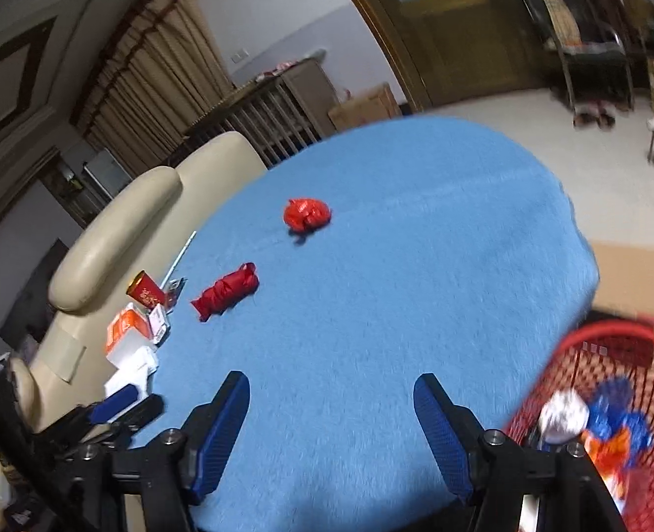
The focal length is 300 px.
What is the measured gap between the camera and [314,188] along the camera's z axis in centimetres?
59.2

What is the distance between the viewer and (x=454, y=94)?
6.952 ft

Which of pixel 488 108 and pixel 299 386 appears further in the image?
pixel 488 108

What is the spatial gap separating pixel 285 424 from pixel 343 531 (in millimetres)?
116

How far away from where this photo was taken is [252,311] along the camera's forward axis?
1.325ft

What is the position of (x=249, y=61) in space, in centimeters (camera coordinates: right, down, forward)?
(-71.5, -193.2, 231.7)

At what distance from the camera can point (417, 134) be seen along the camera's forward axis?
54.3 centimetres

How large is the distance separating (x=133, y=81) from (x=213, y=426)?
3.95 m

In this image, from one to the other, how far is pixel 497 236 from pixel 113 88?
4218 mm

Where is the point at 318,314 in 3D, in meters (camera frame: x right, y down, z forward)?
(-0.009, 0.054, 0.336)

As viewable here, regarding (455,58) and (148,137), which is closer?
(455,58)

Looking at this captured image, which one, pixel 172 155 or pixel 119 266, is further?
pixel 172 155

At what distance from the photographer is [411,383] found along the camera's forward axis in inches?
8.76

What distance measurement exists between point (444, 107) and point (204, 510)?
2794 mm

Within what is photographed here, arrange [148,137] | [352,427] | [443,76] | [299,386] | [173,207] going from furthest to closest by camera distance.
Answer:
[148,137]
[443,76]
[173,207]
[299,386]
[352,427]

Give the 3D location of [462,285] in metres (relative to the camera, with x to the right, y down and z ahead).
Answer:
(0.125, 0.016, 0.262)

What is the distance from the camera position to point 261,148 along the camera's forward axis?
230.4cm

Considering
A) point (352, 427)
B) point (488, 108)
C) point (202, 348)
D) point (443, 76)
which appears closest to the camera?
point (352, 427)

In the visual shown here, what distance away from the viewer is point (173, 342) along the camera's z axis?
1.538 feet

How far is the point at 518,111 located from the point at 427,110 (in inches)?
33.53

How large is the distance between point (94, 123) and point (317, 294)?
4.66 m

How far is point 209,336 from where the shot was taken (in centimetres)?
42.1

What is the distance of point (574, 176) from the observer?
1.02m
